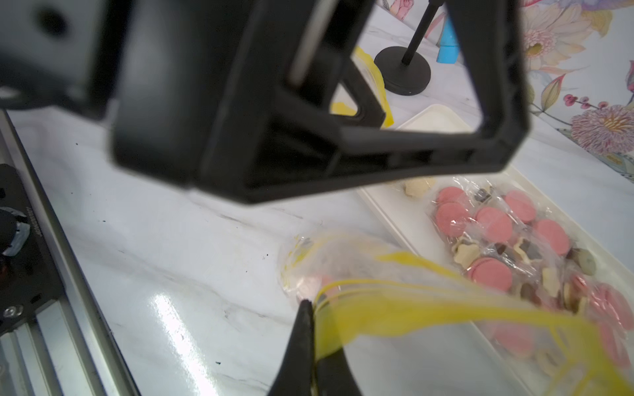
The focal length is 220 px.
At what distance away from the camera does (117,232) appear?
0.277 m

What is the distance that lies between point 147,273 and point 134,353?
7.4cm

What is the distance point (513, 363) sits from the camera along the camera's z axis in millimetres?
240

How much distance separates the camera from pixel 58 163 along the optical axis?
0.305 metres

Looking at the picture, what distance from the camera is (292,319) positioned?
0.835 feet

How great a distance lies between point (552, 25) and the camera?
371mm

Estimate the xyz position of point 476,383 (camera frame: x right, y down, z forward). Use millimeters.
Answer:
(184, 199, 244)

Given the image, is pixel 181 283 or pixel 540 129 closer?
pixel 181 283

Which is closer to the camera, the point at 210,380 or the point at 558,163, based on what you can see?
the point at 210,380

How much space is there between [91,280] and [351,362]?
0.305 meters

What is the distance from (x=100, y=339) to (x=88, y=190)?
17.5 cm

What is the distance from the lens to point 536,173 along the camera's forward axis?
0.369 meters

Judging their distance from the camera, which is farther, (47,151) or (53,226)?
(47,151)

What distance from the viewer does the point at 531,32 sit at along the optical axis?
39.3cm

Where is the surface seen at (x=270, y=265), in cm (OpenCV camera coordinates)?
(-4.8, 8.7, 27.6)

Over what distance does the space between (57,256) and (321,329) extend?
0.352m

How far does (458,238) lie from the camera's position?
28.8cm

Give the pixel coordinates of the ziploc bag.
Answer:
(395, 309)
